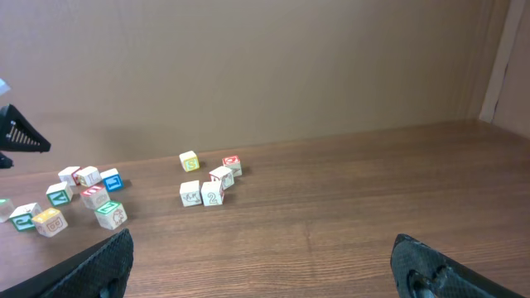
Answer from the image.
Is the pale cube @ x=111, y=214 leftward or rightward of the gripper?
left

What's the distance to the pale cube @ x=111, y=214 from the camera position? Round it.
approximately 41 centimetres

